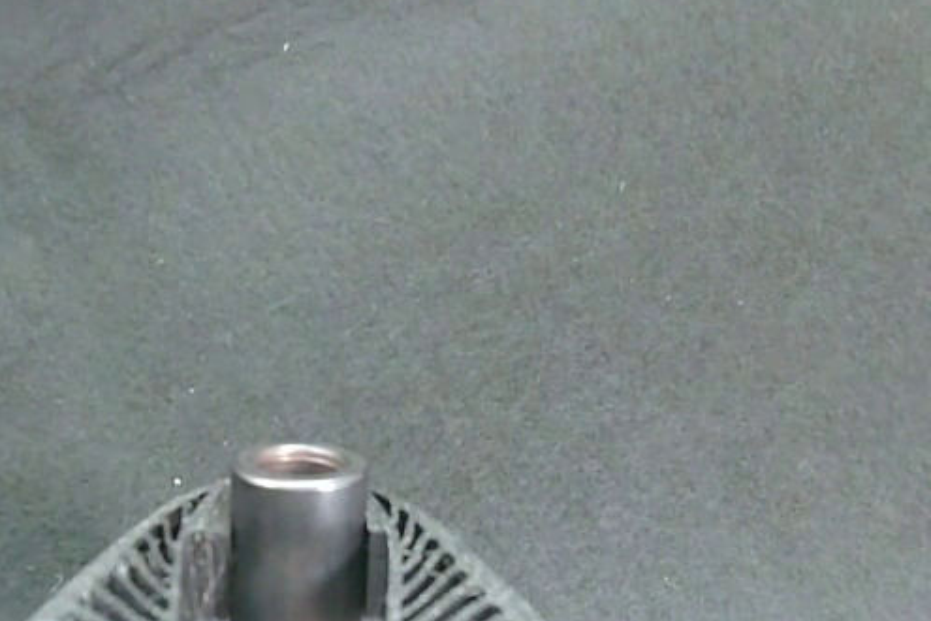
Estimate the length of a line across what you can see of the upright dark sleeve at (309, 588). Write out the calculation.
Physical size ~ 1.9 cm
Edges: (230, 588), (363, 588)
Size in pixels = 363 - 230 = 133 px
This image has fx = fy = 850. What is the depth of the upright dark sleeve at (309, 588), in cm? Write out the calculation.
Depth = focal length * physical size / size in pixels = 850 * 1.9 / 133 = 12.1 cm
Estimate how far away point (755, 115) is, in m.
0.25
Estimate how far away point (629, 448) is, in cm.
19.6
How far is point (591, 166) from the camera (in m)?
0.23
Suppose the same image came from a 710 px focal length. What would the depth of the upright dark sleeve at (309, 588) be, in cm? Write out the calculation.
Depth = focal length * physical size / size in pixels = 710 * 1.9 / 133 = 10.1 cm
